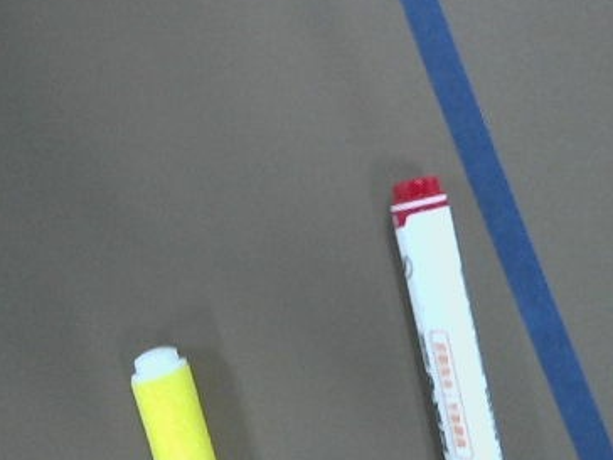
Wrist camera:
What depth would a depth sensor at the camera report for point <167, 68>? Approx. 21.5 cm.
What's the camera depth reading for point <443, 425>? Approx. 20.1 cm.
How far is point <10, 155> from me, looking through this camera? Approx. 22.1 cm.
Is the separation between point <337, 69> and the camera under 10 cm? No.
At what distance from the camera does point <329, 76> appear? Approx. 21.0 cm.
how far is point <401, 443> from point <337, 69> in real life Approx. 10.3 cm.
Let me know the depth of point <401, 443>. Approx. 21.2 cm.
